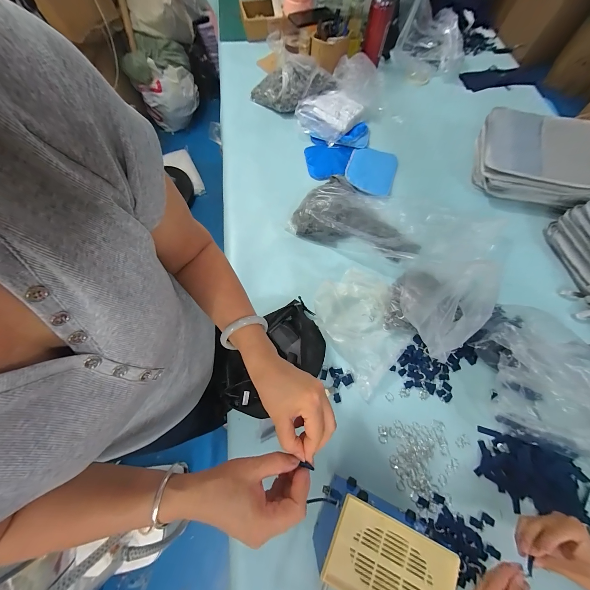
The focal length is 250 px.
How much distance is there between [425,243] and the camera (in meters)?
0.655

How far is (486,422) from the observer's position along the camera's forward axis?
0.530 m

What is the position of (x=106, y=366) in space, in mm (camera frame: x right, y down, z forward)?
(-161, 61, 212)

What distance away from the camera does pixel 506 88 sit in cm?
90.7

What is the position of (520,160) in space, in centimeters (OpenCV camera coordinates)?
(67.2, -40.1, 74.1)

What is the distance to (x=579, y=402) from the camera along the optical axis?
18.20 inches

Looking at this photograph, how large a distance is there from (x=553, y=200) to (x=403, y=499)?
853 millimetres

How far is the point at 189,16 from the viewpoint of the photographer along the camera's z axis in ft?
4.501

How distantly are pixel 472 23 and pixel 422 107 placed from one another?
0.538 metres

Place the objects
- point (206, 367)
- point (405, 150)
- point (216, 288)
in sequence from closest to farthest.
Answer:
point (216, 288)
point (206, 367)
point (405, 150)

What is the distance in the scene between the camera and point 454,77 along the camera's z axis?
0.936m

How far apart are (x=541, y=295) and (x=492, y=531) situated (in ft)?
1.802

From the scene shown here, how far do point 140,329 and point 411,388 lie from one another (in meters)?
0.554

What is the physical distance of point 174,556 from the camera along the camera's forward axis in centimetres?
96.6

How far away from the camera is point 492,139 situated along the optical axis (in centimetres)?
74.8

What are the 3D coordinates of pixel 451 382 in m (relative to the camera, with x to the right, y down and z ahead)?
(0.355, 0.198, 0.563)

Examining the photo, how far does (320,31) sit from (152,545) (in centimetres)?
171.3

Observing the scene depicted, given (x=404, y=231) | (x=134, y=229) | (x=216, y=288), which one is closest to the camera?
(x=134, y=229)

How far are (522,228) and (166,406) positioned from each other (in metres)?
0.956

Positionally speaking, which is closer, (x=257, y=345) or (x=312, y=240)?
(x=257, y=345)

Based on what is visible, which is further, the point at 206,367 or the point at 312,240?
the point at 312,240

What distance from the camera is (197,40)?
148.9 centimetres

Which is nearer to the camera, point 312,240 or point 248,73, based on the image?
point 312,240
